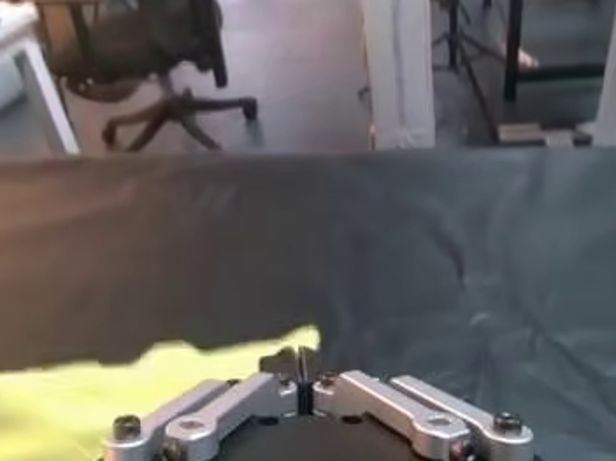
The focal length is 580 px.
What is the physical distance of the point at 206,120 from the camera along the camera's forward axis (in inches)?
92.66

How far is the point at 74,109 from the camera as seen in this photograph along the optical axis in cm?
250.0

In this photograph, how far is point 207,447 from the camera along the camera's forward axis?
15.3 centimetres

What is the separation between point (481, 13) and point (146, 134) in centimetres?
175.8

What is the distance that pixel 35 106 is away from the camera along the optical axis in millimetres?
1161

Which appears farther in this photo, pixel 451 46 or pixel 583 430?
pixel 451 46

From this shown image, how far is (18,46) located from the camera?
3.488 feet

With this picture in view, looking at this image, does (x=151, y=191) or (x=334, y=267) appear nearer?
(x=334, y=267)

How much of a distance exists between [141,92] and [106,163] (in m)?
2.12

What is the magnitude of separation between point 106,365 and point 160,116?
75.51 inches

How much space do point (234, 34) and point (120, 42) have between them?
4.771 ft

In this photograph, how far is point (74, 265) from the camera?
396 mm

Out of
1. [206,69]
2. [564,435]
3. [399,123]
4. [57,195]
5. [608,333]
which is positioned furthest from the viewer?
[206,69]

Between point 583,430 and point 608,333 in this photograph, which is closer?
point 583,430

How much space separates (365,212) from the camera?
0.40m

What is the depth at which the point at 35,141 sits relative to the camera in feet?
7.51

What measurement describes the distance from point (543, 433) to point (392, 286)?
113 mm

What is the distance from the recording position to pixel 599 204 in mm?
376

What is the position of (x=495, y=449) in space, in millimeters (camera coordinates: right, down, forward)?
(49, 57, 155)

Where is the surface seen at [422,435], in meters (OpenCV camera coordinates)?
(0.030, 0.055, 0.157)

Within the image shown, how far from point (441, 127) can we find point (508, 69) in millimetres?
329

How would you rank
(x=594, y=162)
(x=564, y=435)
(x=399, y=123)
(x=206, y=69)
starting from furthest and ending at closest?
1. (x=206, y=69)
2. (x=399, y=123)
3. (x=594, y=162)
4. (x=564, y=435)

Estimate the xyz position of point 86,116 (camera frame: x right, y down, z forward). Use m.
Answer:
(-0.952, -0.490, 2.415)
